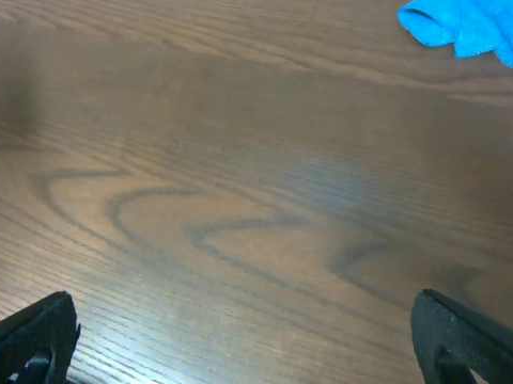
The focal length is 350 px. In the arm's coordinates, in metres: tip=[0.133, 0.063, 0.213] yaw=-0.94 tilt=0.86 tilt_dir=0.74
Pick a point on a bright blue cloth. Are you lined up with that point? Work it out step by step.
Bright blue cloth: pixel (509, 27)
Where the gripper would land if lowered straight down: (272, 338)
Error right in the picture ≈ 0.257 m
Error up in the picture ≈ 0.296 m
Picture right, in the arm's axes = (cos(yaw), sin(yaw)) = (cos(-0.94), sin(-0.94)) = (0.590, -0.808)
Picture up, in the arm's axes = (-sin(yaw), cos(yaw)) = (0.808, 0.590)
Move = error right · picture right + error up · picture up = 0.257 · (0.590, -0.808) + 0.296 · (0.808, 0.590) = (0.391, -0.033) m
Target = tip + move = (0.133, 0.063) + (0.391, -0.033) = (0.524, 0.030) m
Distance to move = √(0.391² + (-0.033)²) = 0.392 m
Lined up (within 0.02 m)? 0.392 ≥ 0.02, so no
